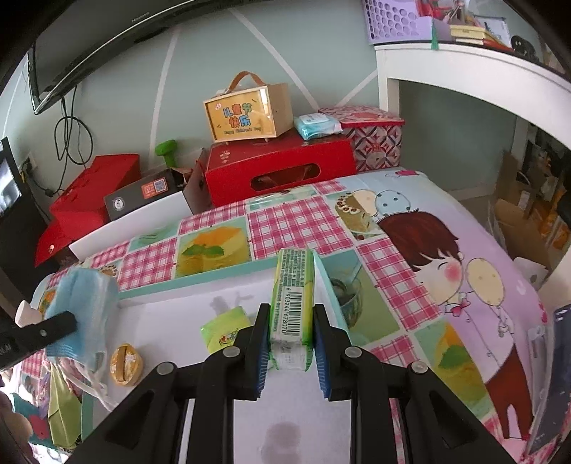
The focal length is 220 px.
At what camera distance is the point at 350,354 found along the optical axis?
70mm

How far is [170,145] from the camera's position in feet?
1.825

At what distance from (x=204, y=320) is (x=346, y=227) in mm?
211

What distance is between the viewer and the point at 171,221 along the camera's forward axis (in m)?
0.416

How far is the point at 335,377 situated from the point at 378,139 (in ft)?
1.930

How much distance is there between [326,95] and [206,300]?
673 mm

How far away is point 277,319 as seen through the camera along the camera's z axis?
0.100 metres

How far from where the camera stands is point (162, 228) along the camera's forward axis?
36.5 cm

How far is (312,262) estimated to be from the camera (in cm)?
12.9

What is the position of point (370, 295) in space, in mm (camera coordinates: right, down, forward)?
(87, 64, 205)

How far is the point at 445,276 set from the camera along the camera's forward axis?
7.64 inches

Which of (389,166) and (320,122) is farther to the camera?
(389,166)

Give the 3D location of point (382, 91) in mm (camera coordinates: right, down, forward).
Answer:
(294, -444, 534)

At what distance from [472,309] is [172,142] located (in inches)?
29.60

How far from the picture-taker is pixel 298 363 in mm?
98

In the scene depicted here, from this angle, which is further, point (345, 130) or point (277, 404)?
point (345, 130)

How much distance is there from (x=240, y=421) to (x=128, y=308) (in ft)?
0.707

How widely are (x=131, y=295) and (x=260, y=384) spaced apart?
0.821 ft

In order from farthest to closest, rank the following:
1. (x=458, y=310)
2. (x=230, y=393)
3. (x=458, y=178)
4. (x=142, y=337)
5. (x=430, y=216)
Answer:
(x=458, y=178) → (x=430, y=216) → (x=142, y=337) → (x=458, y=310) → (x=230, y=393)

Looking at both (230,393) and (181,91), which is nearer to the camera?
(230,393)

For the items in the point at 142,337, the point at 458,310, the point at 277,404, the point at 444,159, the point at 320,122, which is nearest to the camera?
the point at 277,404

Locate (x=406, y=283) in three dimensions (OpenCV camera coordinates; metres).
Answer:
(0.129, 0.053, 0.205)

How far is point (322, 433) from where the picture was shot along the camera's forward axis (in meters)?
0.112
